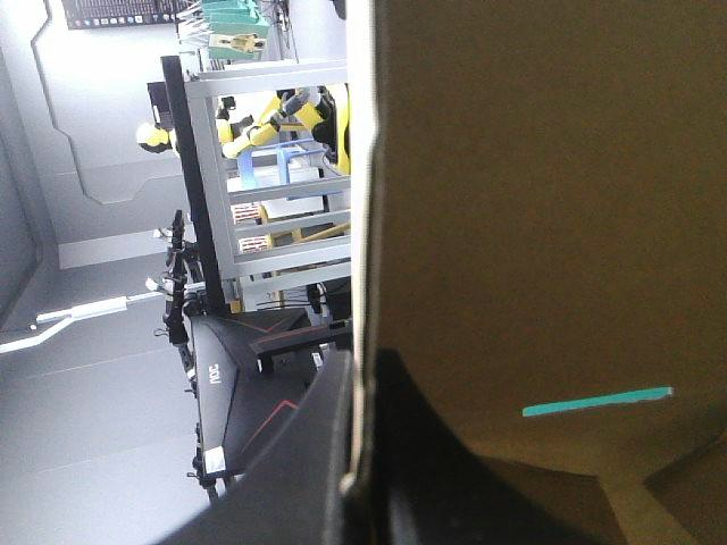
Question: If I'm looking through this camera, how far away is the point at <451, 443> in centimeters? No need to be exact. Say it as you would aloud.
Answer: eight centimetres

Question: How much distance separates the camera from the point at <293, 477> in centimeters? No need to be exact. Say it as you would aloud.
Answer: seven centimetres

Question: Estimate how far from the lens the point at <410, 491> is. [centimeters] No need to be exact. Say it as you would aloud.
Answer: seven centimetres

Question: Let me know the depth of the point at <342, 503>. [centimeters] No need to be exact. Say it as you would aloud.
Answer: seven centimetres

Question: What's the camera depth reading for the point at <208, 516> in centimeters? No need to be exact. Say it as you would aloud.
Answer: six centimetres

Question: Tell me how far it is between the point at <486, 496> and the point at <208, 516>. [centimeters] No need to be exact. Say it as you would aloud.
Answer: three centimetres

Question: Please tell me the depth of the point at <483, 476> as seen from the camera. [centimeters] No need to be exact. Say it as you would aloud.
Answer: seven centimetres

